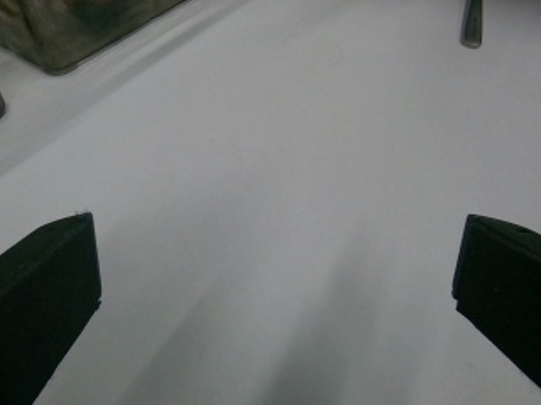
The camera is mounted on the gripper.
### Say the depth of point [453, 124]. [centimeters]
around 21.8 cm

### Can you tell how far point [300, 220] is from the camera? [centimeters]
around 16.3 cm

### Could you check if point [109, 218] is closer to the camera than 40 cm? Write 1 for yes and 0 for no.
1

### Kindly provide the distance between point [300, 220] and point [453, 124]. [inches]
around 4.7 in

